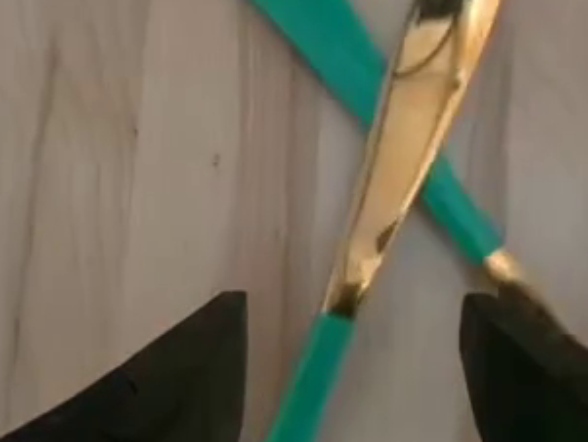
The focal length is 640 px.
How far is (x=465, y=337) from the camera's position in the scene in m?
0.105

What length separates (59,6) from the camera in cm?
16.2

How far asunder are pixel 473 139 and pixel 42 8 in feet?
0.376

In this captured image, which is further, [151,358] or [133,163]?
[133,163]

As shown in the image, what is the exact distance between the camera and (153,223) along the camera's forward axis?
15.5 centimetres

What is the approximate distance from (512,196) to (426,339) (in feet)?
0.131

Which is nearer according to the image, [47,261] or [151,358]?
[151,358]

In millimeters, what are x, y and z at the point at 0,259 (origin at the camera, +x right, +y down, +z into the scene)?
(-72, 9, 155)

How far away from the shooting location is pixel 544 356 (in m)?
0.079

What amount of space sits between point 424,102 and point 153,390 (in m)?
0.103

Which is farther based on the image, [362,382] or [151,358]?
[362,382]

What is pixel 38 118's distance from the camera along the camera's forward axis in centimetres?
15.9

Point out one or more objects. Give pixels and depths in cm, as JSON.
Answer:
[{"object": "knife", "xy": [422, 104], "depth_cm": 14.8}]

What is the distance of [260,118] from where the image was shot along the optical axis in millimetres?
157

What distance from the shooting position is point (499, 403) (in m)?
0.090

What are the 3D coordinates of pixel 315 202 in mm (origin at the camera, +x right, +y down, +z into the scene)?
(5, -5, 154)

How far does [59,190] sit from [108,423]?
10.7cm

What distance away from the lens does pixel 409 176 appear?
14.7cm
